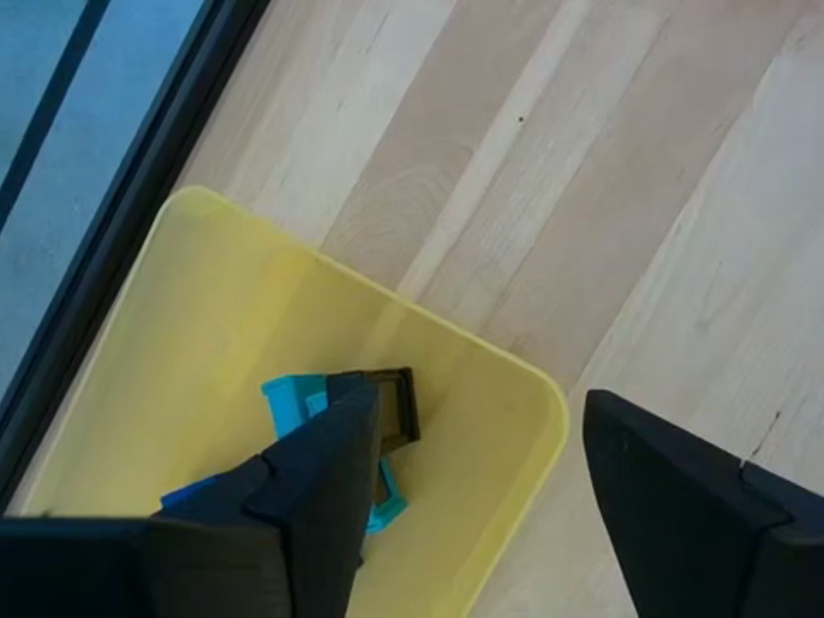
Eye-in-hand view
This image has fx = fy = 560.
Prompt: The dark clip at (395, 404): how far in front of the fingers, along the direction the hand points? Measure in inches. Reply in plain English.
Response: Estimated 4.8 inches.

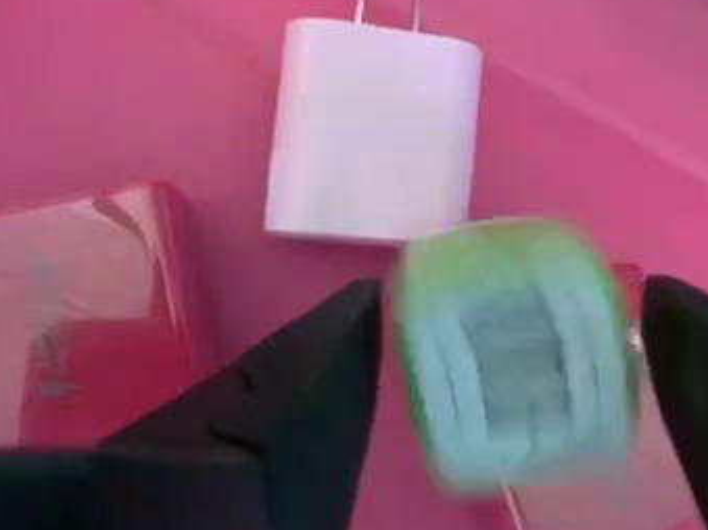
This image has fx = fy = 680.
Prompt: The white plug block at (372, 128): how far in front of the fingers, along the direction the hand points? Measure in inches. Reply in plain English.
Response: Estimated 1.4 inches.

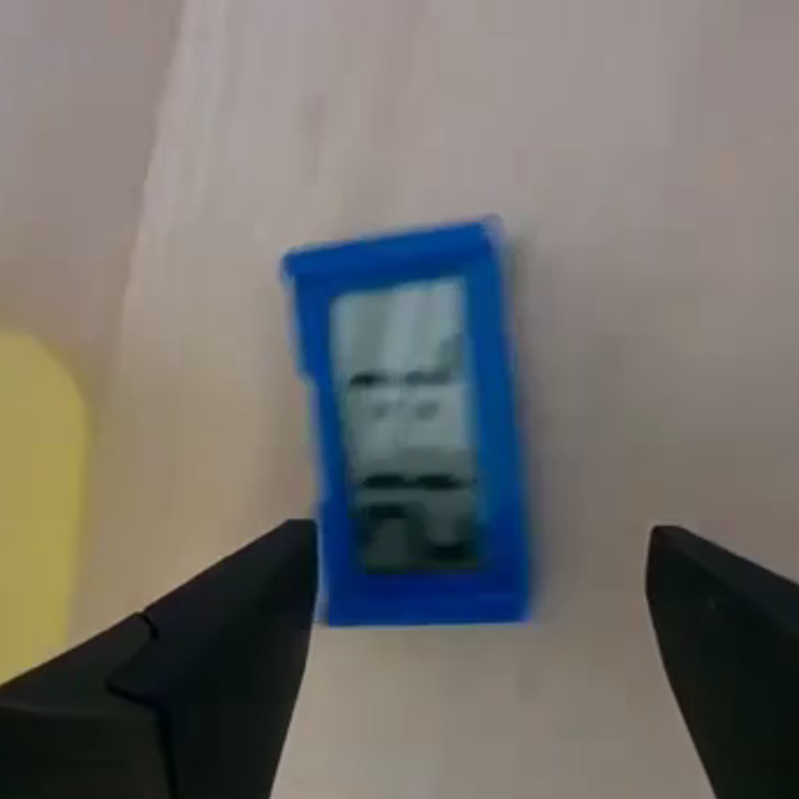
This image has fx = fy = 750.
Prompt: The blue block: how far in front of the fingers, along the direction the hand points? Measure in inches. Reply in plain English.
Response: Estimated 0.6 inches.

